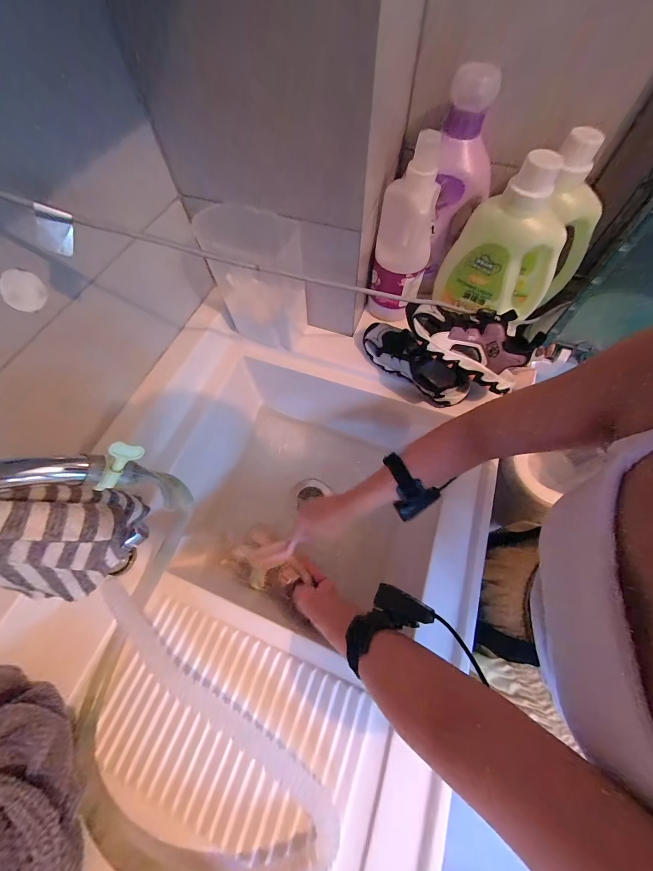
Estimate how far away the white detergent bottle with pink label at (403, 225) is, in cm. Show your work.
Edges: (425, 129), (394, 321)
Physical size ≈ 33.9 cm
Apparent size = √((425 − 394)² + (321 − 129)²) = 194 px
Focal length ≈ 300 px
Distance from the camera = focal length × physical size / apparent size = 300 × 33.9 / 194 = 52.4 cm
